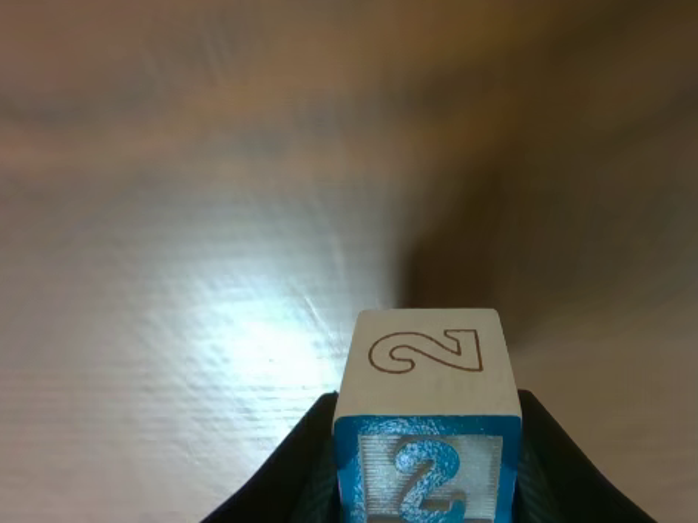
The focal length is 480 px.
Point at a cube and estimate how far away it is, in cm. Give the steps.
Pixel: (428, 412)
Edges: (334, 415), (519, 415)
Span in the image = 519 − 334 = 185 px
Actual span ≈ 2.8 cm
Distance = focal length × actual span / span in the image = 480 × 2.8 / 185 = 7.3 cm
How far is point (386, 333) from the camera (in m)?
0.091
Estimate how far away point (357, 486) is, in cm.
7.9
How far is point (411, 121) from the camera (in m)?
0.107
